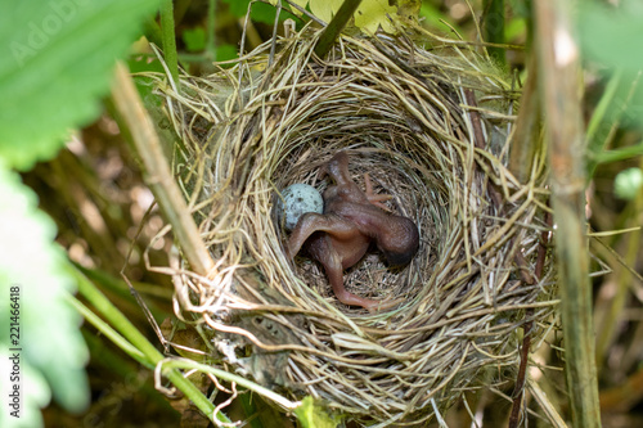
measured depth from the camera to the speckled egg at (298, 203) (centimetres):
24.8
